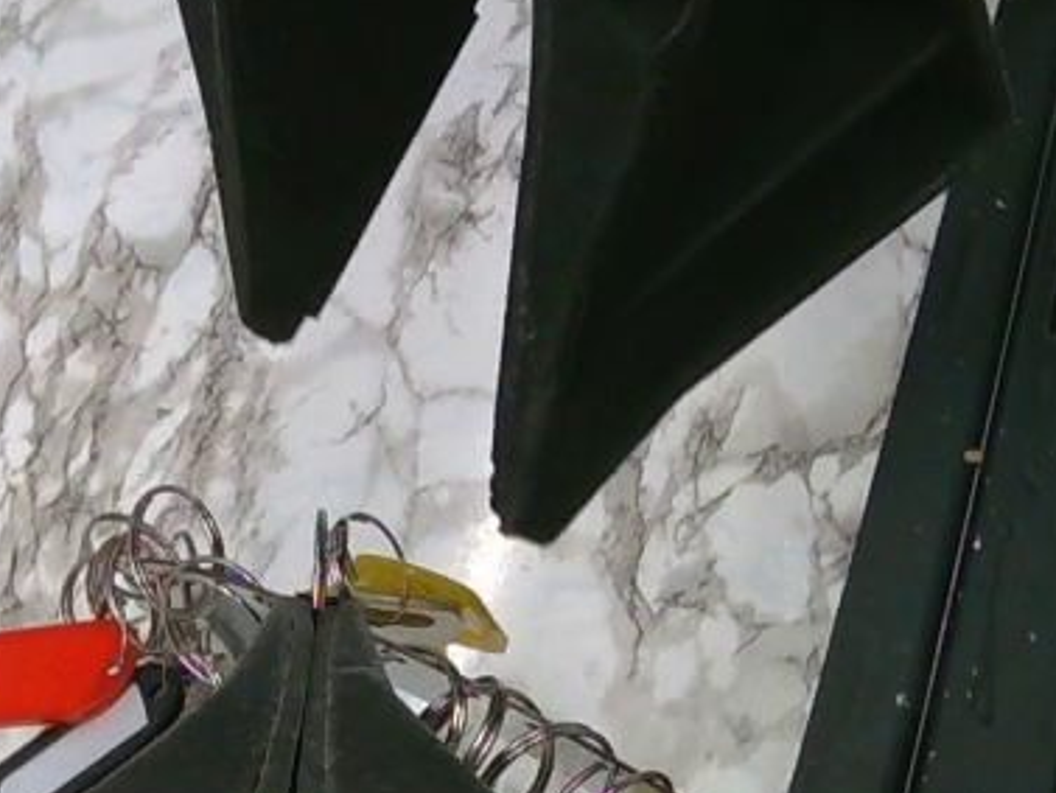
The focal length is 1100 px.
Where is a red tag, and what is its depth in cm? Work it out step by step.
Location: (63, 671)
Endpoints: (28, 630), (39, 725)
Apparent size = sqrt((39 - 28)**2 + (725 - 630)**2) = 96 px
Actual size ~ 1.7 cm
Distance = focal length * actual size / apparent size = 1100 * 1.7 / 96 = 19.5 cm
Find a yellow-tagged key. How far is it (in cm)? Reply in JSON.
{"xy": [418, 606], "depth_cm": 17.7}
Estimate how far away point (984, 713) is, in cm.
37.3
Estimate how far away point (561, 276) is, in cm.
12.1
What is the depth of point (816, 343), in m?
0.44
